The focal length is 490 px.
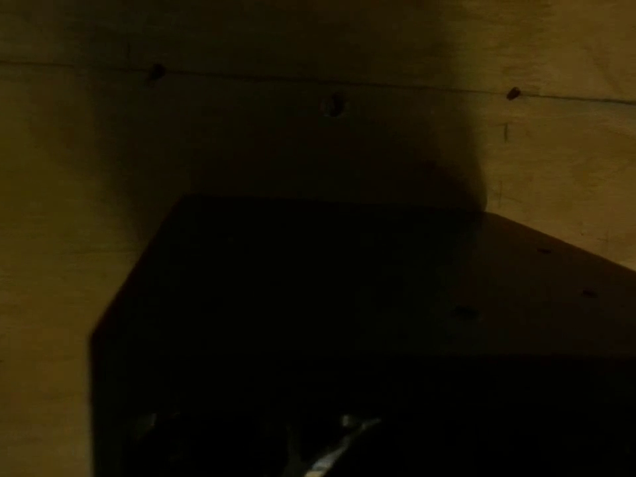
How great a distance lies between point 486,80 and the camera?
0.660ft

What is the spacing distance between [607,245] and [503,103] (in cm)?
8.9

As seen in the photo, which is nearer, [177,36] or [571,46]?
[177,36]

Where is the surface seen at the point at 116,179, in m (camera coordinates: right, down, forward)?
(-0.079, -0.023, 0.191)

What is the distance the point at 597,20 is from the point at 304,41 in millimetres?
122

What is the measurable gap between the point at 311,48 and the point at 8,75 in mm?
110

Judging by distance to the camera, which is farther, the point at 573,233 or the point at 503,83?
the point at 573,233

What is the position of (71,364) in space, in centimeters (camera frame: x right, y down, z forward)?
(-10.5, 5.4, 20.8)

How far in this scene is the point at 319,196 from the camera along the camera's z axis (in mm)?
205

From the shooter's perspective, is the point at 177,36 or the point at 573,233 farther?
the point at 573,233

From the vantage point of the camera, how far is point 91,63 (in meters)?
0.18

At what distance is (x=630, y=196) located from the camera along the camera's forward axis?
0.23 metres

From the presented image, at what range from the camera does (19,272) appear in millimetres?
195

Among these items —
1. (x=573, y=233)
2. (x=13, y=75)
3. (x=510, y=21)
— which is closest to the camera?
(x=13, y=75)

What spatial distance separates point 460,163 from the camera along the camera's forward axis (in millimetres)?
210

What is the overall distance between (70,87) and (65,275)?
74mm

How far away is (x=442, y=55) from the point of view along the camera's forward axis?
7.71 inches

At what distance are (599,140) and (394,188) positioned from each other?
0.10 meters

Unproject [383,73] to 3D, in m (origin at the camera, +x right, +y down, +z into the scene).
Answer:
(0.026, -0.066, 0.195)

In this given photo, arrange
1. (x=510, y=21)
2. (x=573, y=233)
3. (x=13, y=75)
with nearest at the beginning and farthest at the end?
(x=13, y=75)
(x=510, y=21)
(x=573, y=233)

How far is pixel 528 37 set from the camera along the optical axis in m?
0.20

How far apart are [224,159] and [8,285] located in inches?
3.94

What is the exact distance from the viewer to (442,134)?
20.5 centimetres
